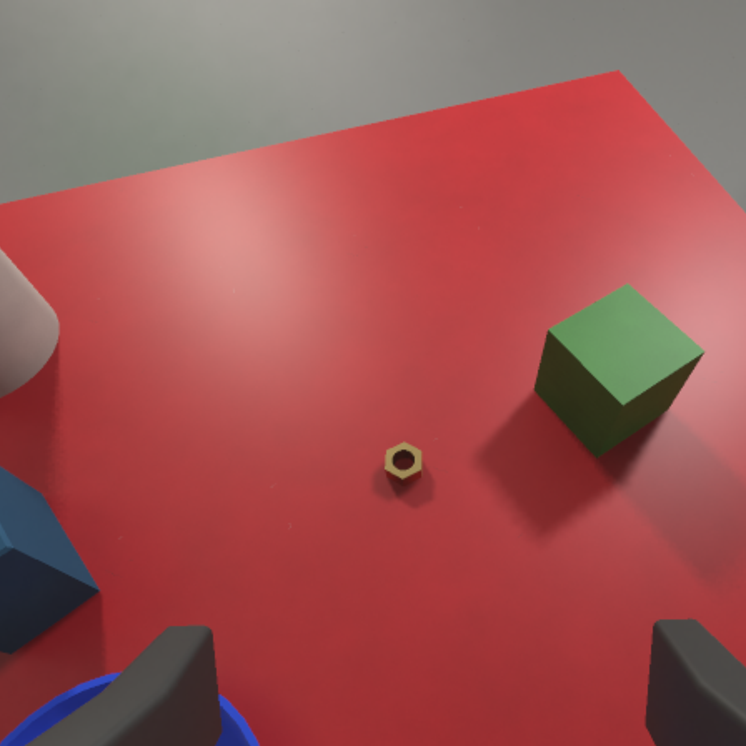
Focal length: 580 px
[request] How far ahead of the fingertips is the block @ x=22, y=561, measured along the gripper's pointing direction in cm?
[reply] Approximately 12.7 centimeters.
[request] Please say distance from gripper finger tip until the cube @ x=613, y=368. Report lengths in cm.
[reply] Approximately 21.0 centimeters.
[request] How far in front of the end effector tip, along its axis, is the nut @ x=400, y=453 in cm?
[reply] Approximately 21.2 centimeters.
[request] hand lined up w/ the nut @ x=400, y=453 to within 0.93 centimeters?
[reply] No.
